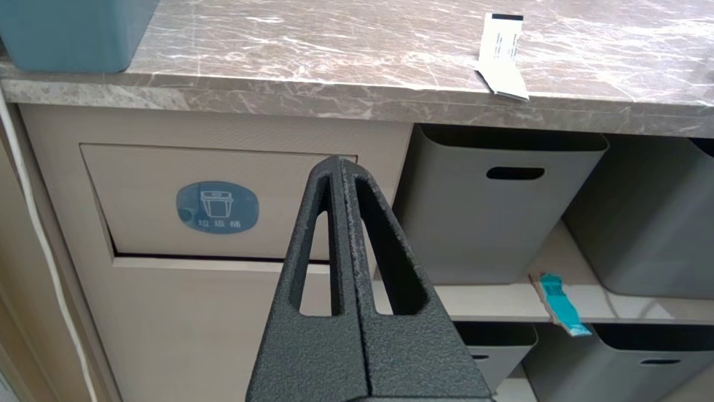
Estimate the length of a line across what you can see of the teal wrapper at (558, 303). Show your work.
Real size ≈ 11.7 cm
Endpoints: (542, 274), (577, 337)
Size in the image = √((577 − 542)² + (337 − 274)²) = 72 px
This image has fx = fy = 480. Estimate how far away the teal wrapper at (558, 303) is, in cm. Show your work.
Distance from the camera = focal length × real size / size in the image = 480 × 11.7 / 72 = 78.0 cm
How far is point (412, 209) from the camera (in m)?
0.691
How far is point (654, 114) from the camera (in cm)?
46.3
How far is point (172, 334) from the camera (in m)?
0.767
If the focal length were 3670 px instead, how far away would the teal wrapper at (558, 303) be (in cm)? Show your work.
Distance from the camera = focal length × real size / size in the image = 3670 × 11.7 / 72 = 596.4 cm
